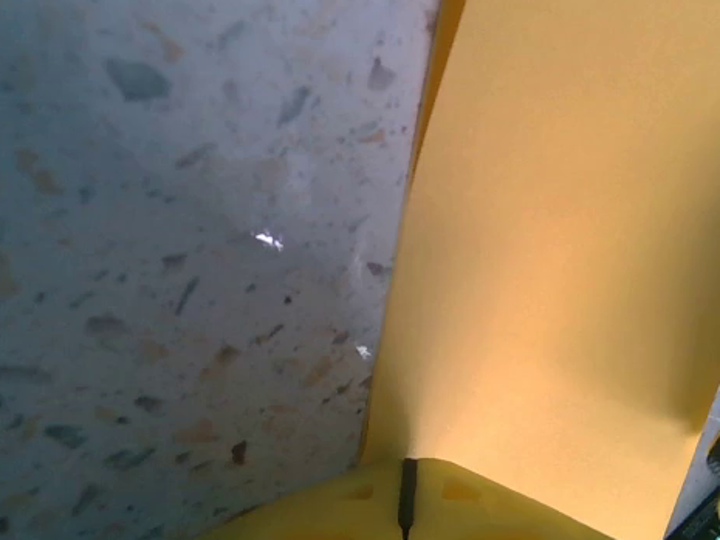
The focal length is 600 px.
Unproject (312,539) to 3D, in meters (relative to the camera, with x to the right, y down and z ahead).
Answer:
(-0.005, 0.031, 0.069)

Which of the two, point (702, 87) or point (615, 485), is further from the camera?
point (615, 485)

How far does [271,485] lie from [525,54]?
5.8 centimetres

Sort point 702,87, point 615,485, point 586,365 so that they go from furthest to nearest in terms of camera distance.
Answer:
point 615,485, point 586,365, point 702,87

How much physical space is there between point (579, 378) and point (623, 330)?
0.013m

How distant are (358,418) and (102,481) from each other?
3.2 centimetres

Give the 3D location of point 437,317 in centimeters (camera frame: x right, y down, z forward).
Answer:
(1.0, 0.6, 7.8)

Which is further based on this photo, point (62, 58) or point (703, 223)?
point (703, 223)

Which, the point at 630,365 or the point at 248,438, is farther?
the point at 630,365

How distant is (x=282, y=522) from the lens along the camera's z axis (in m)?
0.071

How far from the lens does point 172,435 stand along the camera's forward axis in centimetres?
6.0

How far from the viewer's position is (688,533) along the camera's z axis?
37.0cm

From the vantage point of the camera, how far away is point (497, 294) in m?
0.083

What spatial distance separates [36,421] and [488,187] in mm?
51

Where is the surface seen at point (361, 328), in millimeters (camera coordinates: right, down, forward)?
(0, 7, 70)

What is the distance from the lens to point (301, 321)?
64mm

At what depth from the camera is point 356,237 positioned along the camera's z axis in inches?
2.47

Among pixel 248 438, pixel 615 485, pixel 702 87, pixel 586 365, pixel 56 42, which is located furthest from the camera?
pixel 615 485

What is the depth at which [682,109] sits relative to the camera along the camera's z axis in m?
0.089

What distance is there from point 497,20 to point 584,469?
116mm

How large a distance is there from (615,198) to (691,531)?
0.376m

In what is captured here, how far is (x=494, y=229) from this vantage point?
7.5cm

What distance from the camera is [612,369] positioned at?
121mm
